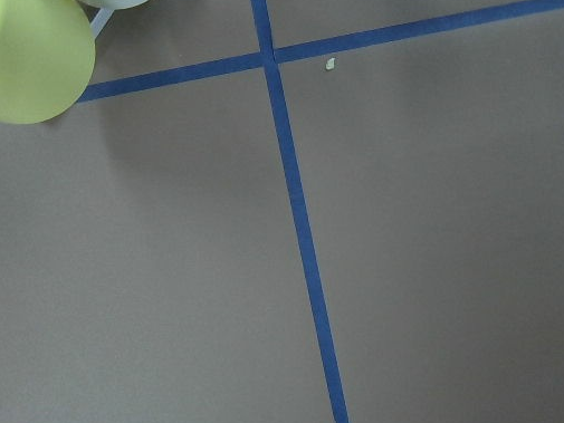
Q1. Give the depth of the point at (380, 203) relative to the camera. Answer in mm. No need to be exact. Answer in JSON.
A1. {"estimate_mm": 348}

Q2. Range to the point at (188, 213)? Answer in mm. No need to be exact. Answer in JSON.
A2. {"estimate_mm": 345}

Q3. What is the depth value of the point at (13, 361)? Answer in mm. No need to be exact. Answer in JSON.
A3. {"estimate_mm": 345}

